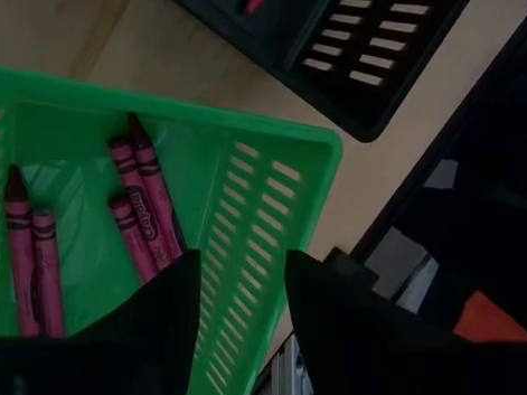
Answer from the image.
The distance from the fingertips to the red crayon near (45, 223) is 3 inches.
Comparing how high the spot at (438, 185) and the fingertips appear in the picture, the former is higher.
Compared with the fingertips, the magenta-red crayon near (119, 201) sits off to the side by 2 inches to the left.
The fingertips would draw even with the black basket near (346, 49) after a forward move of 2 inches.
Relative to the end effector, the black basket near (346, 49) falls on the right.
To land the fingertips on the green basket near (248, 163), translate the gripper 0 inches to the right, 1 inch up and 2 inches forward.
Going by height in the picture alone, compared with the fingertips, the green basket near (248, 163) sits higher.
